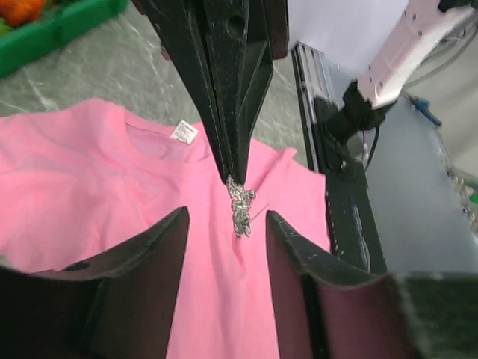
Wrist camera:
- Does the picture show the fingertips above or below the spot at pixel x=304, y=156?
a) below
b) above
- a
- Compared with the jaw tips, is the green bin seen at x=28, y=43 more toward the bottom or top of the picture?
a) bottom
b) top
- b
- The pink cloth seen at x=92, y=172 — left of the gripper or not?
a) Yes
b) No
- a
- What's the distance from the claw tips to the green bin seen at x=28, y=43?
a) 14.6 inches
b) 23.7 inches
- a
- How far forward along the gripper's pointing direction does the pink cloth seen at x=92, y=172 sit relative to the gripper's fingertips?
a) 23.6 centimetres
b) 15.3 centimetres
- b
